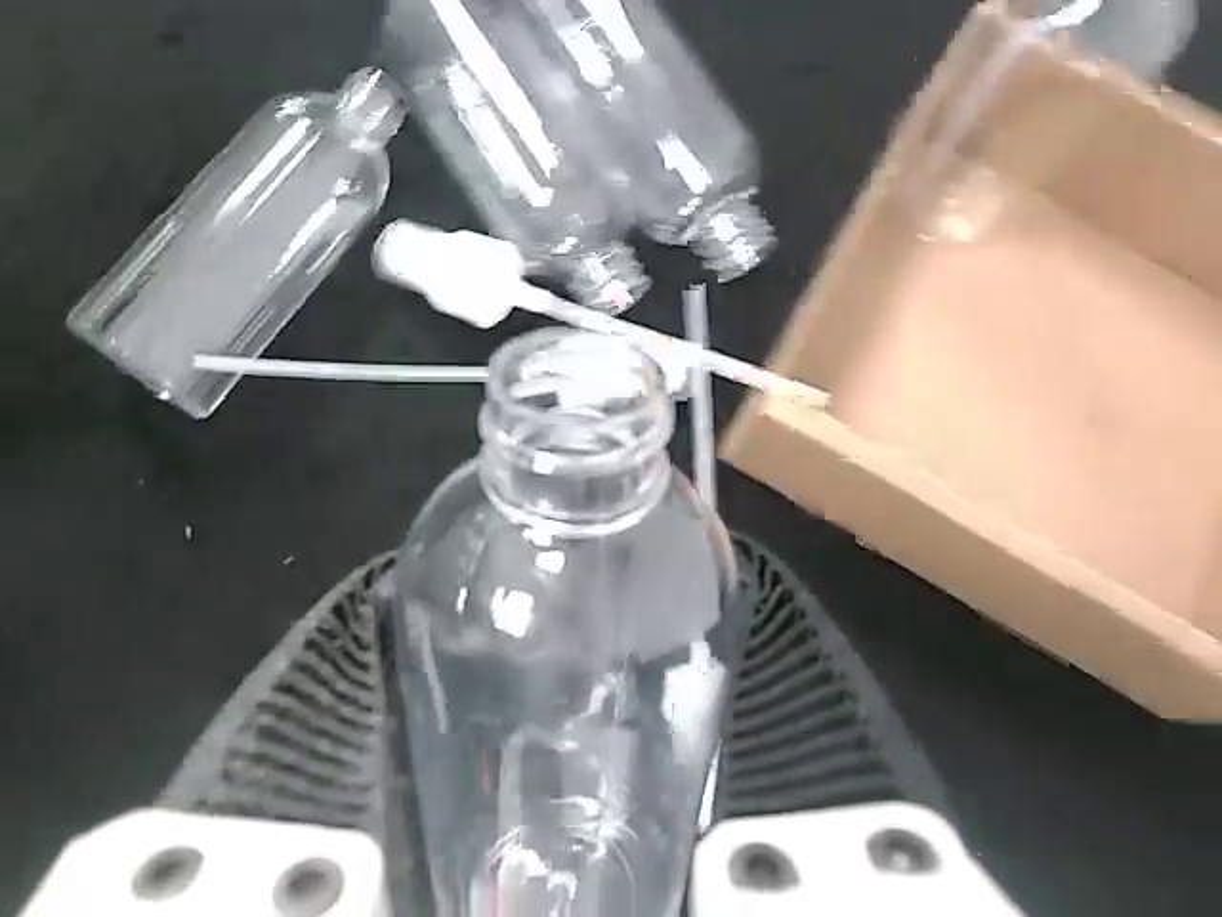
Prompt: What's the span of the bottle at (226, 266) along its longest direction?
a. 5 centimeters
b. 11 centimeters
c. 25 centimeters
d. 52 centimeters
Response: b

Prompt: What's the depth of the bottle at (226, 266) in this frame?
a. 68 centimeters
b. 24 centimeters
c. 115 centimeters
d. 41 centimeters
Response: b

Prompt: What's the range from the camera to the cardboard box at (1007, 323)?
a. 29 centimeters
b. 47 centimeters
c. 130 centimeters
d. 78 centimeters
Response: a

